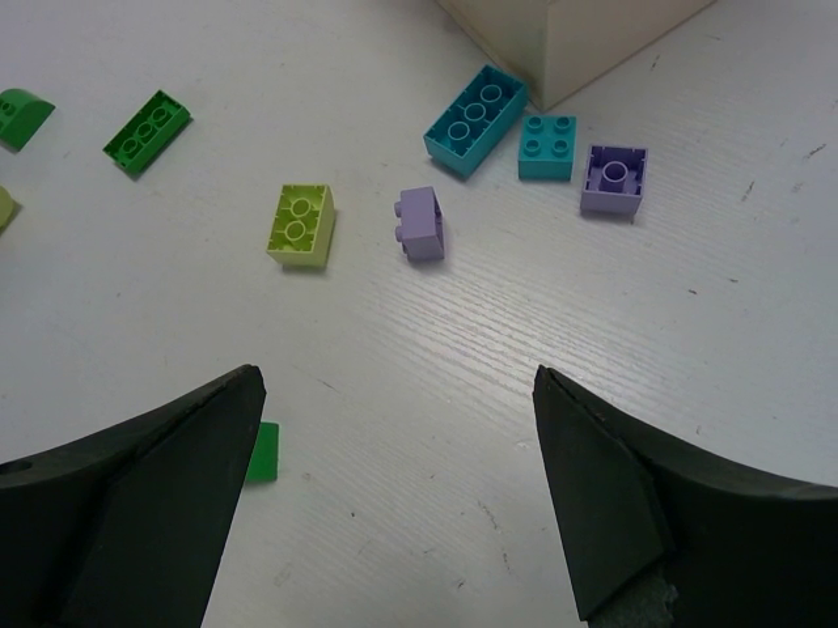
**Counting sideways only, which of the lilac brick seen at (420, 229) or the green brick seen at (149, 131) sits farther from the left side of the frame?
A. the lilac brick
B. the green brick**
A

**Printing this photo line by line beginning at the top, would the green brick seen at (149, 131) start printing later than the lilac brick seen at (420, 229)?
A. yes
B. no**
B

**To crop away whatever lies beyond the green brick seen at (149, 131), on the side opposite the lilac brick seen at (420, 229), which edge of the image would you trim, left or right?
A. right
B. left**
B

